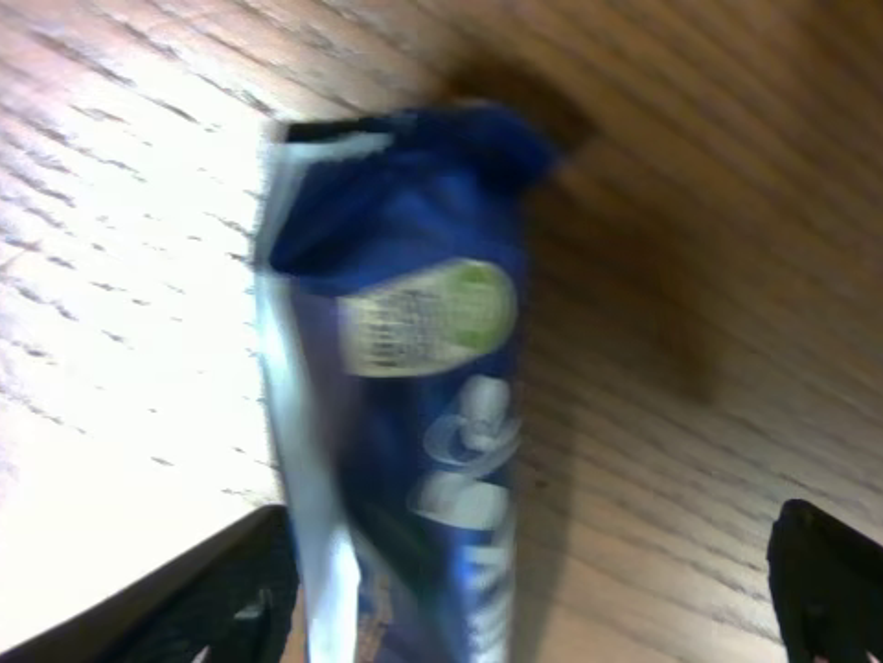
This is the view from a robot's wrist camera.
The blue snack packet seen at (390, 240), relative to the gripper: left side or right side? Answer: Left, judging by the image.
